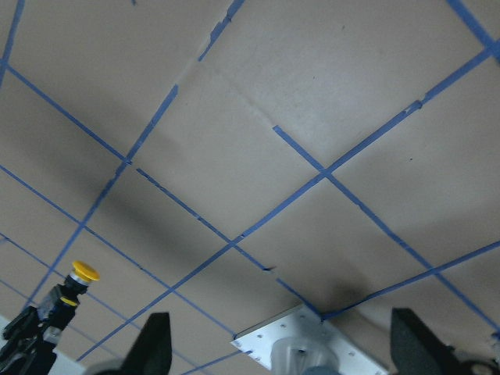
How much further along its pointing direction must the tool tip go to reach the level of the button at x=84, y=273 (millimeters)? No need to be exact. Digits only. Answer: 340
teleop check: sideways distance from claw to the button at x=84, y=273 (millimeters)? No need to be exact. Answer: left 247
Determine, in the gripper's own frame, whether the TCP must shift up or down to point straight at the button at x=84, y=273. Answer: down
